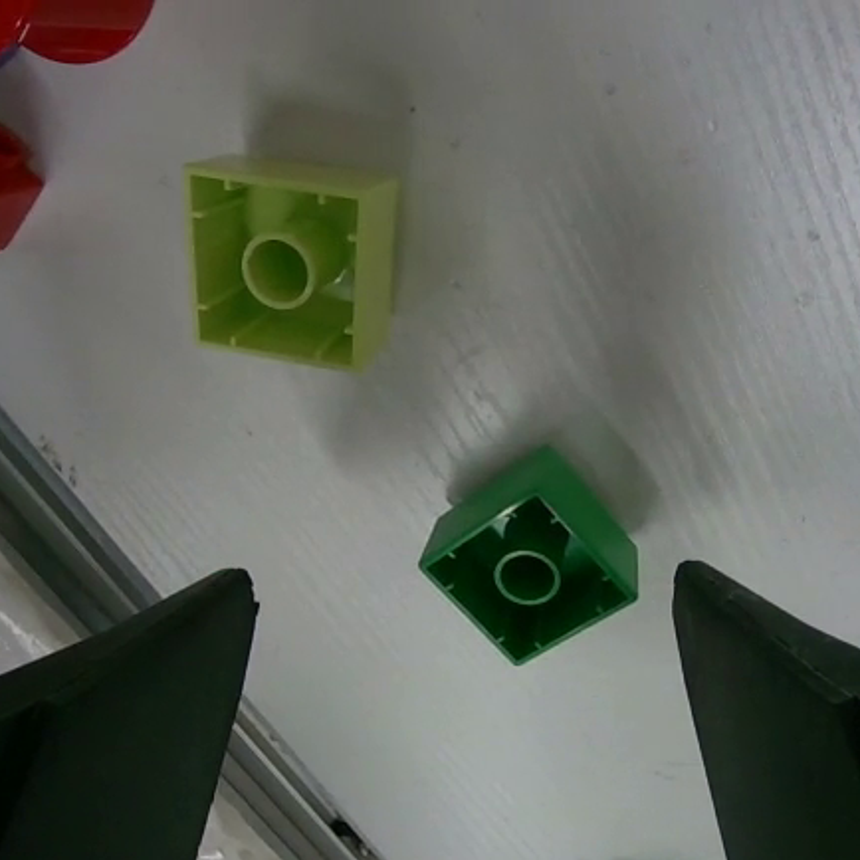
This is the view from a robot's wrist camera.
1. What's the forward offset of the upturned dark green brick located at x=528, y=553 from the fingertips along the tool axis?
0.3 inches
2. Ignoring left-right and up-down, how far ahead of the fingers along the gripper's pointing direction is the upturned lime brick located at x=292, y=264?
1.6 inches
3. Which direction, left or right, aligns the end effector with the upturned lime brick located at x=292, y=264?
left
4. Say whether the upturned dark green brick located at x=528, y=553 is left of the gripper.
nope
